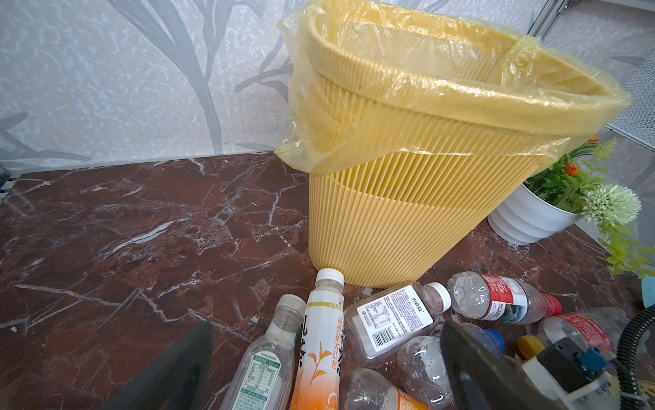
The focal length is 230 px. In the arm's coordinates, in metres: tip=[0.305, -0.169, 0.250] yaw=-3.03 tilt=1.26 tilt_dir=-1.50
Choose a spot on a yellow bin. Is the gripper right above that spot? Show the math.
Yellow bin: pixel (425, 160)
Where the gripper would land: below the image
Offset right in the image ≈ 0.076 m
Offset up in the image ≈ 0.116 m
Image right, in the arm's axes = (cos(yaw), sin(yaw)) = (cos(-3.03), sin(-3.03)) = (-0.994, -0.111)
Image up, in the arm's axes = (-sin(yaw), cos(yaw)) = (0.111, -0.994)
Move = offset right × image right + offset up × image up = 0.076 × (-0.994, -0.111) + 0.116 × (0.111, -0.994) = (-0.063, -0.124) m
New position = tip + move = (0.305, -0.169) + (-0.063, -0.124) = (0.242, -0.293) m
Distance to move = √((-0.063)² + (-0.124)²) = 0.139 m
Lined up (within 0.02 m)? 0.139 ≥ 0.02, so no
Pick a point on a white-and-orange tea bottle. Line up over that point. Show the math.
White-and-orange tea bottle: pixel (321, 341)
Where the gripper would land: below the image
Offset right in the image ≈ 0.022 m
Offset up in the image ≈ 0.052 m
Image right, in the arm's axes = (cos(yaw), sin(yaw)) = (cos(-3.03), sin(-3.03)) = (-0.994, -0.111)
Image up, in the arm's axes = (-sin(yaw), cos(yaw)) = (0.111, -0.994)
Move = offset right × image right + offset up × image up = 0.022 × (-0.994, -0.111) + 0.052 × (0.111, -0.994) = (-0.016, -0.054) m
New position = tip + move = (0.305, -0.169) + (-0.016, -0.054) = (0.289, -0.223) m
Distance to move = √((-0.016)² + (-0.054)²) = 0.056 m
Lined up to begin with (within 0.02 m)? 0.056 ≥ 0.02, so no
